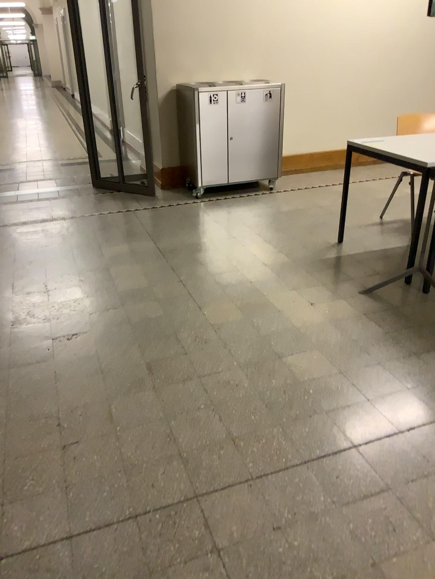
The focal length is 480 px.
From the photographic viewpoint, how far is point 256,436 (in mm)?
1813

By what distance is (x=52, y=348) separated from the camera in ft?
7.86

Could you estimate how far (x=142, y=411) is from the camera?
1.96 m

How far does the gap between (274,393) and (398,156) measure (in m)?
1.69

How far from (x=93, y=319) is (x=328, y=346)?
4.14ft

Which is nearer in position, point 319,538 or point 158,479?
point 319,538

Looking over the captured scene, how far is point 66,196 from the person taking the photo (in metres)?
4.82

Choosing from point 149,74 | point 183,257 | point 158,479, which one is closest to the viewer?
point 158,479

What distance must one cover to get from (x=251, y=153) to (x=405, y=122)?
147 centimetres

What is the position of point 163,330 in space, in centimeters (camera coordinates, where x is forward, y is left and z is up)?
(252, 28, -25)

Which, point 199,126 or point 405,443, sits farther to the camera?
point 199,126

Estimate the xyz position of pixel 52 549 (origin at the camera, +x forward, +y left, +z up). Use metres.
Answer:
(1.43, 0.48, -0.79)

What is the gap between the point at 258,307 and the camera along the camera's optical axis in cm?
269

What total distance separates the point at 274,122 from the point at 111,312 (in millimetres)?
2872

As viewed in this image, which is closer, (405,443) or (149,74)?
(405,443)

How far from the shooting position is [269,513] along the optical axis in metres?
1.51

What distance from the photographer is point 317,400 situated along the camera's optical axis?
1.99 metres

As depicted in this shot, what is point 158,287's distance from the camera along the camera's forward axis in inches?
117

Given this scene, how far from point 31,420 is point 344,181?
8.41ft

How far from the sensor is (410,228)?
3.00 meters

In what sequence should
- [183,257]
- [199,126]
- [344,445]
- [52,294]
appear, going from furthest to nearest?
[199,126]
[183,257]
[52,294]
[344,445]

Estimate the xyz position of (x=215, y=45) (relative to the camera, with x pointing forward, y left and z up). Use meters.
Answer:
(4.88, 0.01, 2.40)

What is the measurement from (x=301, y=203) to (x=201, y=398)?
289 cm
